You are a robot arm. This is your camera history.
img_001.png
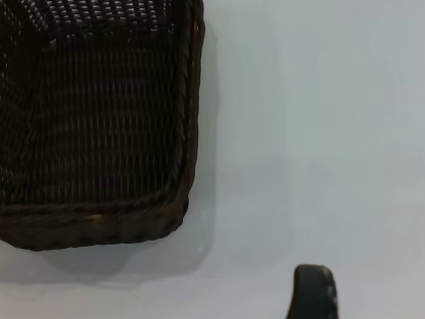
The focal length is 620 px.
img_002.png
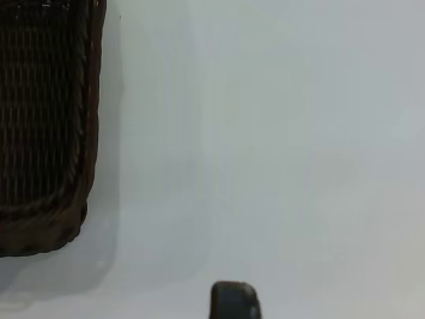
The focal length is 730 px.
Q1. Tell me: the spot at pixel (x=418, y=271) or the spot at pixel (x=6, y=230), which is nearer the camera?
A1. The spot at pixel (x=6, y=230).

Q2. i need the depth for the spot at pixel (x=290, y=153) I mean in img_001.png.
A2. Around 55.9 cm.

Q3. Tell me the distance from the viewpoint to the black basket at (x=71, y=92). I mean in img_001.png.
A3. Around 61.1 cm.

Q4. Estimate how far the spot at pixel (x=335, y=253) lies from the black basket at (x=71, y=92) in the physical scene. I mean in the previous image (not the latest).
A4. Around 29.6 cm.

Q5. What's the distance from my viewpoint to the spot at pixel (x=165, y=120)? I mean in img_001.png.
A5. Around 58.5 cm.

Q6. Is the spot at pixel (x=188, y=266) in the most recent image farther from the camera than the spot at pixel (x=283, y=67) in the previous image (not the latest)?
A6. Nope.

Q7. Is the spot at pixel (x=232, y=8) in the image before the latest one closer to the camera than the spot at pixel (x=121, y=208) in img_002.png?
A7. Nope.

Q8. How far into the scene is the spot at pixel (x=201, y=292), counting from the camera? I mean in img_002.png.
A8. Around 50.2 cm.

